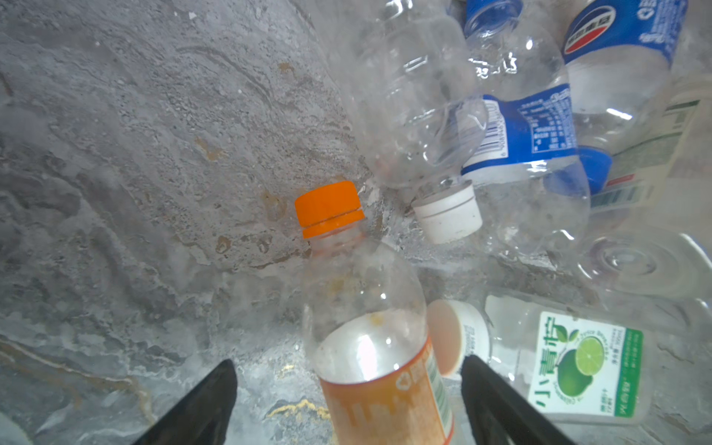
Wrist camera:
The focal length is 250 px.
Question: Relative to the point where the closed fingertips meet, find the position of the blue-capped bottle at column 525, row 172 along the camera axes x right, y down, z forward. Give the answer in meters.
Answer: (0.096, -0.080, 0.040)

